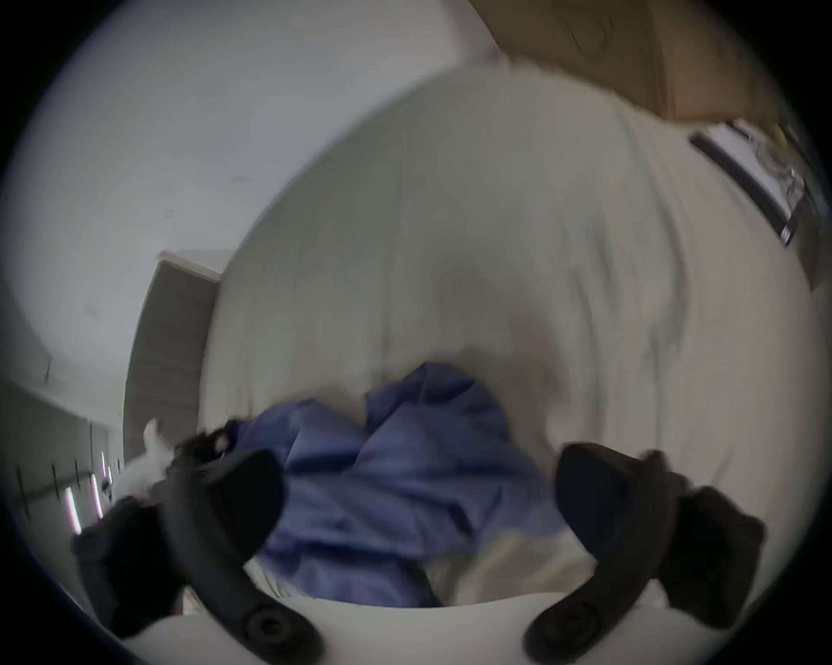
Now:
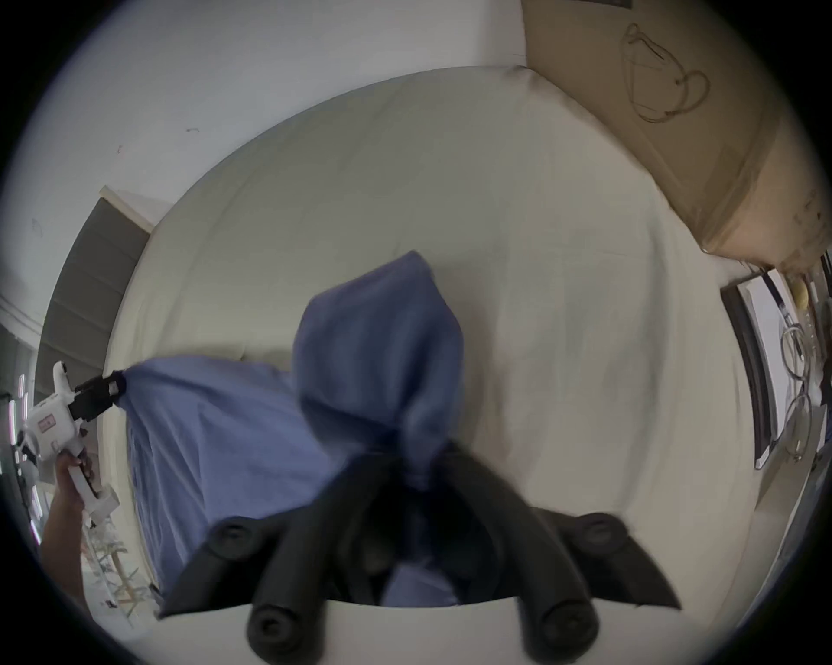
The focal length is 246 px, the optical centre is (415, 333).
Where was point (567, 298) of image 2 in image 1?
[584, 153]
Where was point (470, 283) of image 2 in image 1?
[531, 162]
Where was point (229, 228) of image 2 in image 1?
[331, 211]
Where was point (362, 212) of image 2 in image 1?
[447, 156]
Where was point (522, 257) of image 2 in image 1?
[552, 144]
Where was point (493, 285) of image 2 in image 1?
[543, 159]
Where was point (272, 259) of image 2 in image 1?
[392, 202]
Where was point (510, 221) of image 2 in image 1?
[537, 131]
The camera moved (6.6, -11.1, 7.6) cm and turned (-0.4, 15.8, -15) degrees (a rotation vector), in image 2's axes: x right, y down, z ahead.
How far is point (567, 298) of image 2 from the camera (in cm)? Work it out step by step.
Match in image 1: (584, 153)
Lens distortion: too large to triangulate
Estimated depth: about 12.1 cm
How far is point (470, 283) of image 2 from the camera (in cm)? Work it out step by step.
Match in image 1: (531, 162)
Lens distortion: too large to triangulate
Estimated depth: about 13.7 cm
